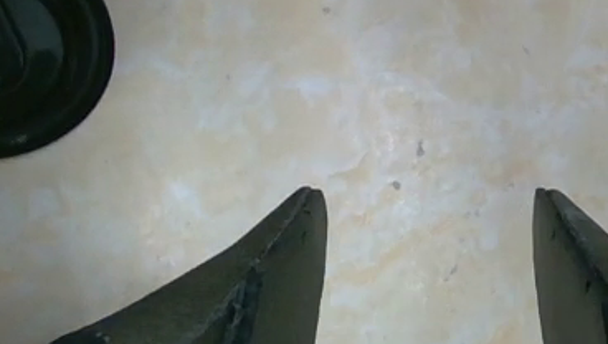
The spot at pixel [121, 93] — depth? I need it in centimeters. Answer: About 37.5 cm from the camera.
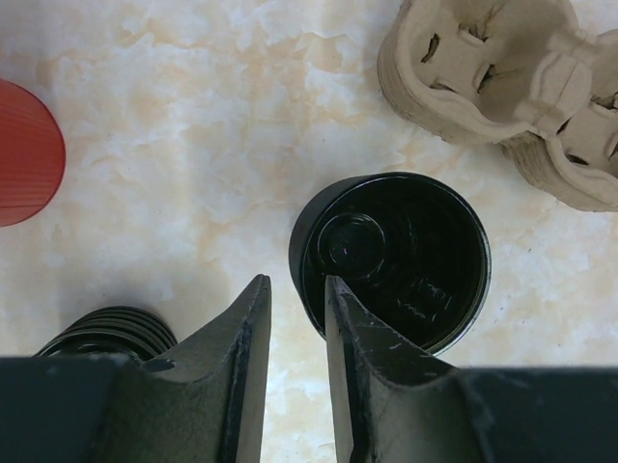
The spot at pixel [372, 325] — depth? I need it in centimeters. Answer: About 9.8 cm from the camera.
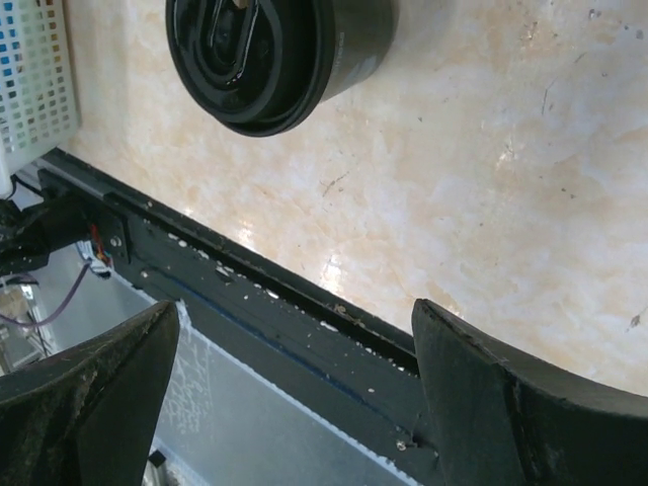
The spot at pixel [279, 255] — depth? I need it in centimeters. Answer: About 38.2 cm from the camera.
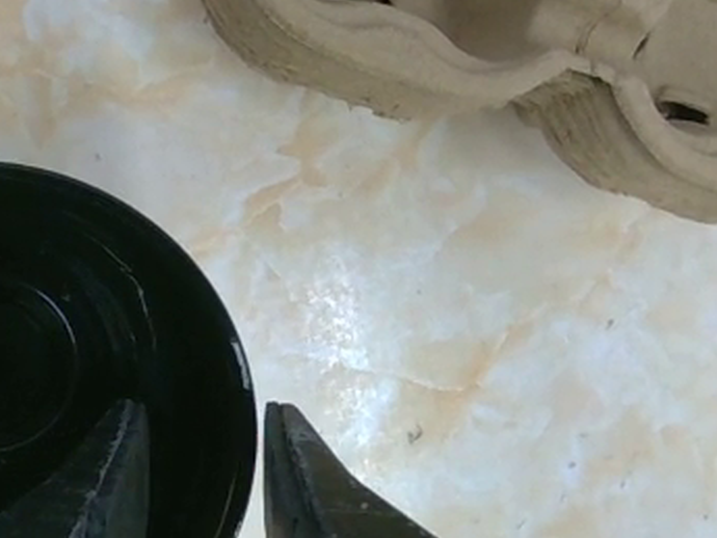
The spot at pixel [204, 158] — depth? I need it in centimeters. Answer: About 29.0 cm from the camera.
